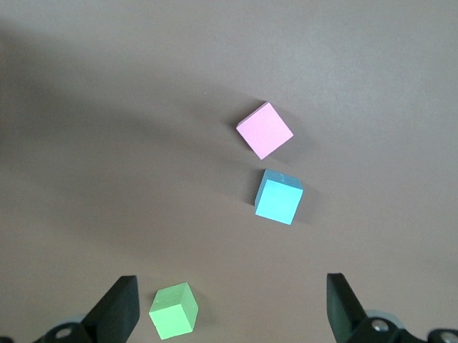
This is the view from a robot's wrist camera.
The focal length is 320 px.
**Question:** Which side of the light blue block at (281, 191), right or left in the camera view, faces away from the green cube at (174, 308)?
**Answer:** right

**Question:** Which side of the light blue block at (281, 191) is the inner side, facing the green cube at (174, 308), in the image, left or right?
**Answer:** left

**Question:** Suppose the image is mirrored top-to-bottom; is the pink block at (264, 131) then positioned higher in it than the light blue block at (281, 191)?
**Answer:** no

